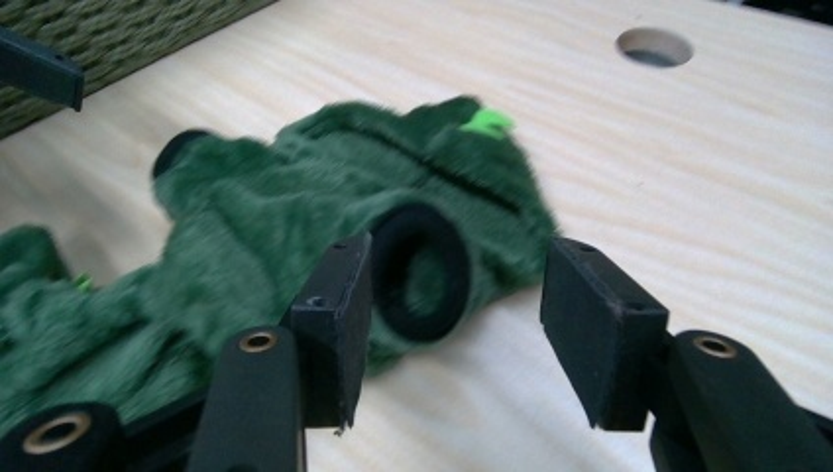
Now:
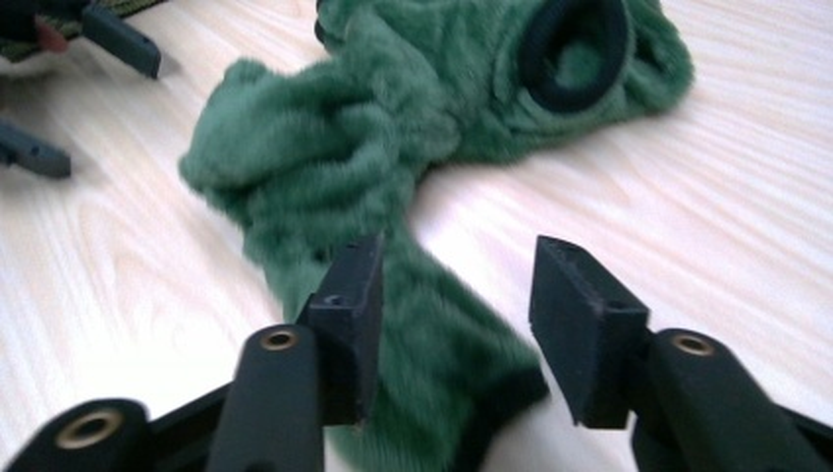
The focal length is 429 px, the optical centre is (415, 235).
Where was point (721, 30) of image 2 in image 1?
[583, 170]
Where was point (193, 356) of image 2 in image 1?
out of view
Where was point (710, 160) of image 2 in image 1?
hidden
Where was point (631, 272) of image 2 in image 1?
out of view
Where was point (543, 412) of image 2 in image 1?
out of view
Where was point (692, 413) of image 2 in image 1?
on the gripper
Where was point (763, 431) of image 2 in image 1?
on the gripper
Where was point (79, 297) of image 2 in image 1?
out of view
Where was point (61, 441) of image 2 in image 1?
on the gripper
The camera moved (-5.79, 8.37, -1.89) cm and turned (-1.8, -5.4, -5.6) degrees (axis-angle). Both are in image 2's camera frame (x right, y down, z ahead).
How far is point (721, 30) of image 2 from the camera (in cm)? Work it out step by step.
Match in image 1: (583, 170)
Lens distortion: small
Corrected for the turn = (583, 170) rotated by (1.8, 5.4, 5.6) degrees = (639, 173)
Shift in y = 173 - 30 = 143 px
Pixels from centre = 173 - 235 = -62 px
Depth = (focal length · move down - pixels from centre · move ahead) / shift = (429 · 8.37 - (-62) · (-1.89)) / 143 = (3590.73 - 117.18) / 143 = 3473.55 / 143 = 24.3 cm
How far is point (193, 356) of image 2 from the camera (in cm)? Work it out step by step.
Match in image 1: out of view, so can't triangulate
Depth ≈ 15.9 cm
